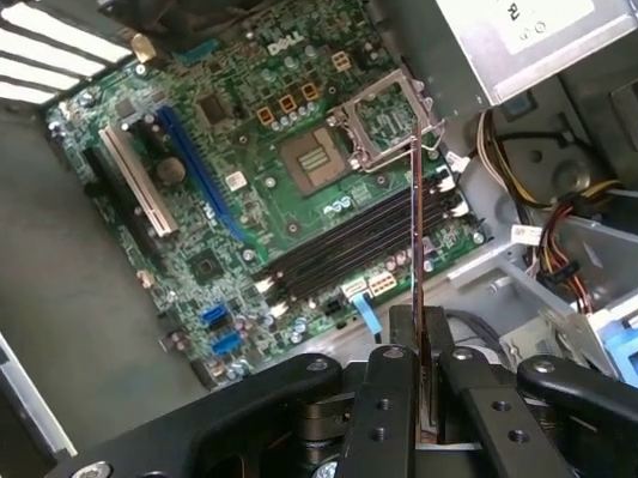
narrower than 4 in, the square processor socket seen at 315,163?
yes
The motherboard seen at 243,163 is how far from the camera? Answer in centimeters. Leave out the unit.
35.0
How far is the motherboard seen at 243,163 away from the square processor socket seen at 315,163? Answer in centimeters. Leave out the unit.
5.3
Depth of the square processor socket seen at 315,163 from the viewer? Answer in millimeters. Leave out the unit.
351
